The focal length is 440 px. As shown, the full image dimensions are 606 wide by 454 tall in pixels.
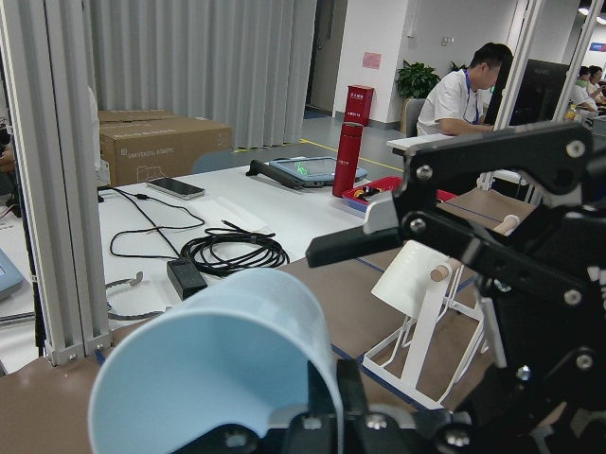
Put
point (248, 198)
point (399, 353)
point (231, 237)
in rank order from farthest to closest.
point (248, 198) → point (231, 237) → point (399, 353)

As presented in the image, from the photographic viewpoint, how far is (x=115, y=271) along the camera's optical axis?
0.835m

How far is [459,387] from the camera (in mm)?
549

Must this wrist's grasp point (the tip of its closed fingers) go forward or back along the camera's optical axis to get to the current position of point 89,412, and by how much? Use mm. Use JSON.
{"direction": "back", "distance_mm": 23}

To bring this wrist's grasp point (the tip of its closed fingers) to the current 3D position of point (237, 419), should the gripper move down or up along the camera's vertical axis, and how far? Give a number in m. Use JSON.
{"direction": "down", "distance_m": 0.021}

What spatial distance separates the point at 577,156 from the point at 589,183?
11mm

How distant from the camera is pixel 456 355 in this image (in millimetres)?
608

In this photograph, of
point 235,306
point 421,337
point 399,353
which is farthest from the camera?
point 399,353

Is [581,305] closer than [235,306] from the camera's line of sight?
No

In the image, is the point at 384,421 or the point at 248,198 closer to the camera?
the point at 384,421

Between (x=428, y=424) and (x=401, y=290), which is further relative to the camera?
(x=401, y=290)

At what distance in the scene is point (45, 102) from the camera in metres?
0.388

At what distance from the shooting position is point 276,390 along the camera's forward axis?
0.637 feet

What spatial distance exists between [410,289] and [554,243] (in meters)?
0.356

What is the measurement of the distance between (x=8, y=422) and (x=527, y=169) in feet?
1.657

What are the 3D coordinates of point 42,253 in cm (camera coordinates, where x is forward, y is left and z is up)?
(43.3, 26.0, -2.5)

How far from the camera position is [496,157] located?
15.7cm

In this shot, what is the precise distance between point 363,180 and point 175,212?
637 mm

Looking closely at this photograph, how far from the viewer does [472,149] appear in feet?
0.522

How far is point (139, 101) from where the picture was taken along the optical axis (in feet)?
11.498

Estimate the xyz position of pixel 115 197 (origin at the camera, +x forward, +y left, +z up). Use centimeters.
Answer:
(115.7, 49.8, 8.3)

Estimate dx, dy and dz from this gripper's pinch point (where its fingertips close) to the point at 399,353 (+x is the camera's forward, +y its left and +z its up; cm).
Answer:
(43.4, -11.5, -11.1)

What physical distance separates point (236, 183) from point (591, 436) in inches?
49.68

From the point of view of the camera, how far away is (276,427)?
120 millimetres

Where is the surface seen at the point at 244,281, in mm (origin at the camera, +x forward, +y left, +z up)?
(173, 24, -21)

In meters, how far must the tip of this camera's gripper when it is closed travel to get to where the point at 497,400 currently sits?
0.066

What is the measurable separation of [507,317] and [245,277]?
103 mm
